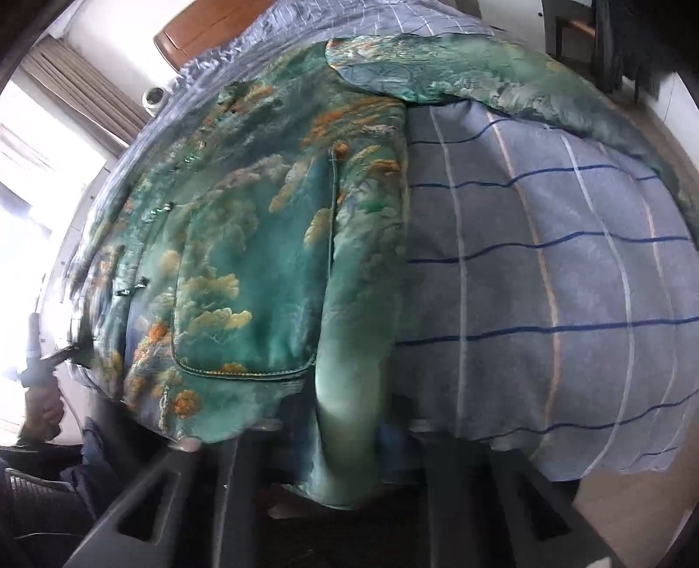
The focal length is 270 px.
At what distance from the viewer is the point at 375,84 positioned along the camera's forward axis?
20.8 cm

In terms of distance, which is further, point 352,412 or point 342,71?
point 342,71

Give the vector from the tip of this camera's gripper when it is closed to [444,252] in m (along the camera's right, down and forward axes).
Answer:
(0.056, -0.064, 0.012)

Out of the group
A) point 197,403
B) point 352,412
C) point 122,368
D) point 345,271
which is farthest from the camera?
point 122,368

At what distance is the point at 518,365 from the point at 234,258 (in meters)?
0.182

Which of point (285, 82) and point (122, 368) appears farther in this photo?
point (285, 82)

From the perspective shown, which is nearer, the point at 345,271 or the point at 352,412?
the point at 352,412

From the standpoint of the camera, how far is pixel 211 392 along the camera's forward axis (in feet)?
0.511

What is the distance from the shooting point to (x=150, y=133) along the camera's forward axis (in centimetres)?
76.7

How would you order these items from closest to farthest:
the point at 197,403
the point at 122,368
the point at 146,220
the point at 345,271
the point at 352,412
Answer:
the point at 352,412 → the point at 345,271 → the point at 197,403 → the point at 122,368 → the point at 146,220

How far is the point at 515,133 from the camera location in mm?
144

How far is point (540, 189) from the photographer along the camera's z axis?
0.414ft

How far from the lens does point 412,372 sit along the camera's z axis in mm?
128

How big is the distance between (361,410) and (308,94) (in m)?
0.323

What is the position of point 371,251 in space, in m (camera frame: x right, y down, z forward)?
(0.014, -0.022, 0.119)

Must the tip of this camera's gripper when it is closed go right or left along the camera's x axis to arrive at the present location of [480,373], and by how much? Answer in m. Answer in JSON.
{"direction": "right", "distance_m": 0.066}

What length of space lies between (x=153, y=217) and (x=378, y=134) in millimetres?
281

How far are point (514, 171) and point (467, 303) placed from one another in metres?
0.101

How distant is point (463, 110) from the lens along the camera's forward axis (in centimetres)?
17.3

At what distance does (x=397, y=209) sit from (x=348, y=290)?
5.4 centimetres

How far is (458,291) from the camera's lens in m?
0.131

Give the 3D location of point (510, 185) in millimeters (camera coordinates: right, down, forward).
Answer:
(109, -74, 137)

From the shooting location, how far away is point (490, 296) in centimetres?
12.4

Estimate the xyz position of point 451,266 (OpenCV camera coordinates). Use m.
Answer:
(0.060, -0.019, 0.137)

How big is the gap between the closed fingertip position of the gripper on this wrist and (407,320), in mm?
43

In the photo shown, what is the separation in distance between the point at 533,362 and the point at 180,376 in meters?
0.222

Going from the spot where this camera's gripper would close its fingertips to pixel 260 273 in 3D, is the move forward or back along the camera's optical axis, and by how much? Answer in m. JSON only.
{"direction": "forward", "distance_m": 0.033}
